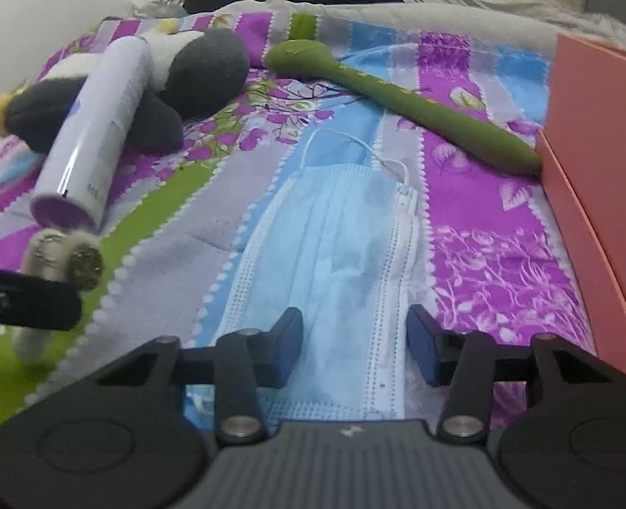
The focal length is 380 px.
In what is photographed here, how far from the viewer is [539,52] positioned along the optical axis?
476mm

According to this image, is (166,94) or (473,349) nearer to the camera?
(473,349)

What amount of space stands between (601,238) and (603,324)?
0.045 m

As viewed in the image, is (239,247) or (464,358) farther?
(239,247)

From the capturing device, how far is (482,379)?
0.077 m

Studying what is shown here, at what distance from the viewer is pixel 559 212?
212mm

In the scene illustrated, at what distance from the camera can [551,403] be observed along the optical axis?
0.059 m

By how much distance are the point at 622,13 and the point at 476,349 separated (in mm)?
2378

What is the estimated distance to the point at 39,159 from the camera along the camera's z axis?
386mm

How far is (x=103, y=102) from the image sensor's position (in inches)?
10.74

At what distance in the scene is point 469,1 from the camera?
0.775 meters

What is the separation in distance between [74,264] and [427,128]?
0.323 m

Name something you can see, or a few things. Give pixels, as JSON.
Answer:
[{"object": "blue face mask", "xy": [342, 243]}]

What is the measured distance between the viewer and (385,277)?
7.48 inches

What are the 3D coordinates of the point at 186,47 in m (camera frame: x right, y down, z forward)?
(-0.145, -0.223, 0.358)

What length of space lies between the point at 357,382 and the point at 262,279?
3.01 inches

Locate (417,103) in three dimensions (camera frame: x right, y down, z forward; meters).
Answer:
(0.103, -0.152, 0.350)

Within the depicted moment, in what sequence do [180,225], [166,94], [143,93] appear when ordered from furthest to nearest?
[166,94], [143,93], [180,225]
